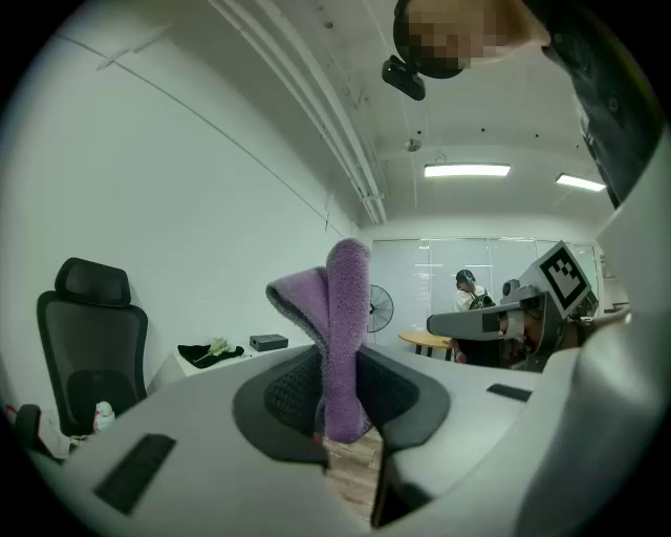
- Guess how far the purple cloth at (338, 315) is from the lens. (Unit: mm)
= 96
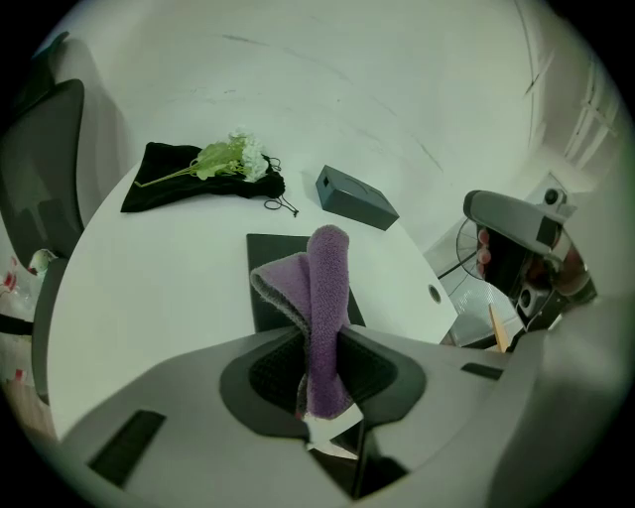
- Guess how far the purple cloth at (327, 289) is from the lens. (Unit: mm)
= 100
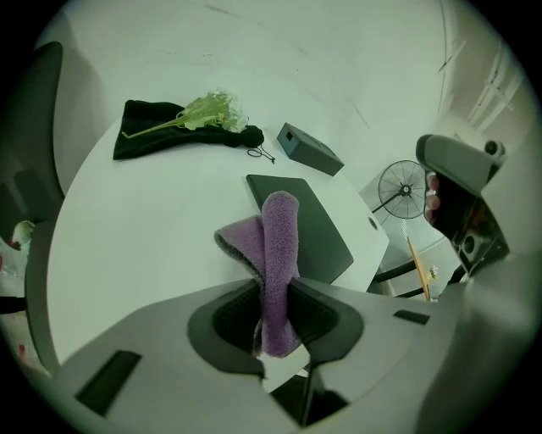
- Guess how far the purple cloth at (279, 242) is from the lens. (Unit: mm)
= 102
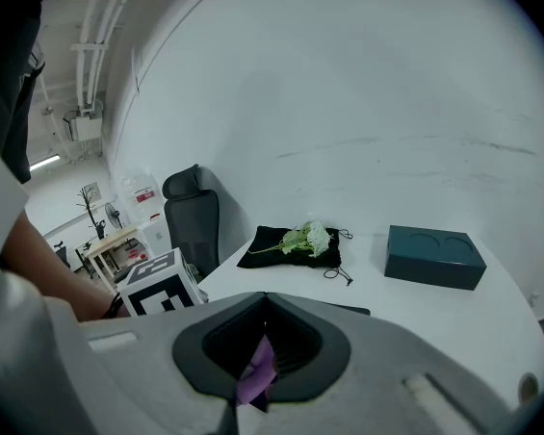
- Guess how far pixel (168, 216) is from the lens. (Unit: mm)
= 855
